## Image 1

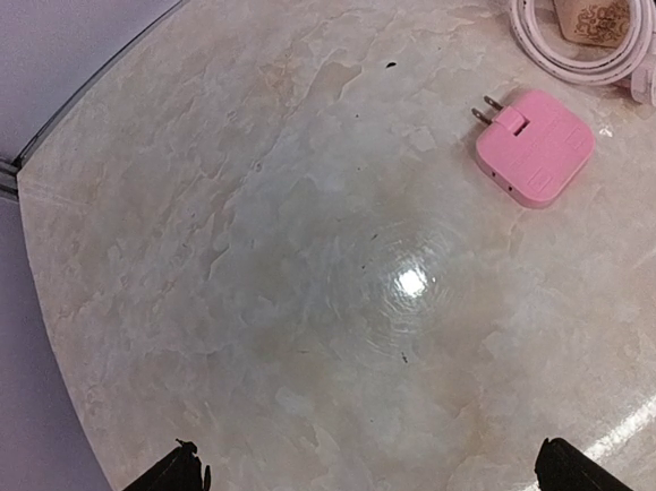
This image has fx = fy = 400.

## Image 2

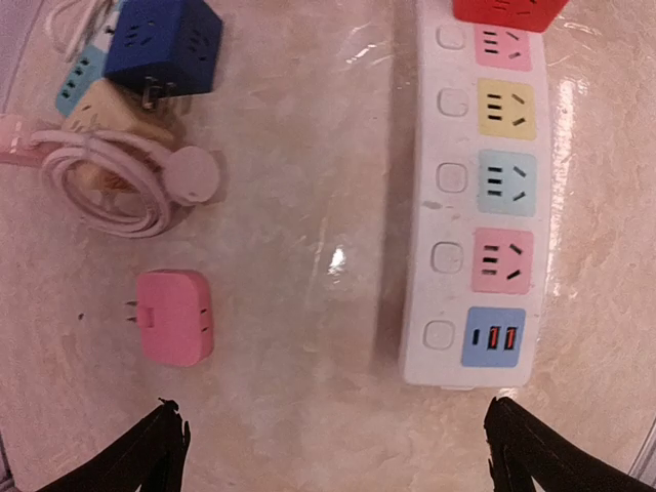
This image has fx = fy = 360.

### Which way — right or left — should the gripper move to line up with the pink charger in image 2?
Left.

